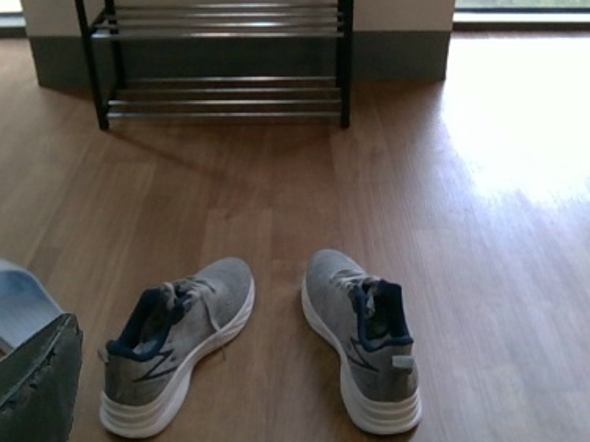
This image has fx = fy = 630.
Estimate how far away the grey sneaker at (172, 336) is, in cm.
78.2
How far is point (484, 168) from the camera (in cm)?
113.1
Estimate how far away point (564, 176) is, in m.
1.107
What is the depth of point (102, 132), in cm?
126.7
